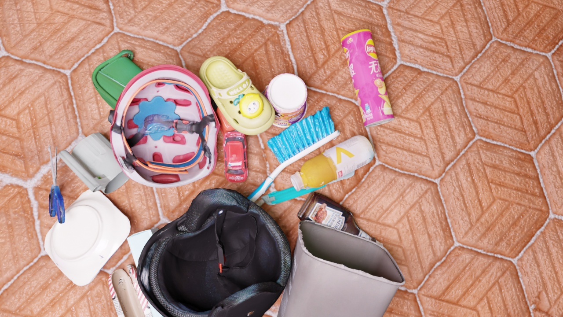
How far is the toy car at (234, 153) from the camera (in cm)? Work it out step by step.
Opposite edges: (234, 131), (236, 182)
Real span across the line of sight ≈ 10.9 cm
Span in the image = √((236 - 234)² + (182 - 131)²) = 51 px
Focal length ≈ 400 px
Depth = focal length · real span / span in the image = 400 · 10.9 / 51 = 85.5 cm
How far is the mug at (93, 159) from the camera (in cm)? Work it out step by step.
Opposite edges: (80, 140), (110, 193)
Real span across the line of sight ≈ 12.2 cm
Span in the image = √((110 - 80)² + (193 - 140)²) = 61 px
Depth = focal length · real span / span in the image = 400 · 12.2 / 61 = 80.0 cm
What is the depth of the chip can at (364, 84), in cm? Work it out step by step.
Opposite edges: (355, 30), (380, 124)
Real span across the line of sight ≈ 22.0 cm
Span in the image = √((380 - 355)² + (124 - 30)²) = 97 px
Depth = focal length · real span / span in the image = 400 · 22.0 / 97 = 90.7 cm
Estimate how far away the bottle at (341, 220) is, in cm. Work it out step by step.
Opposite edges: (297, 216), (375, 239)
Real span across the line of sight ≈ 17.8 cm
Span in the image = √((375 - 297)² + (239 - 216)²) = 81 px
Depth = focal length · real span / span in the image = 400 · 17.8 / 81 = 87.9 cm
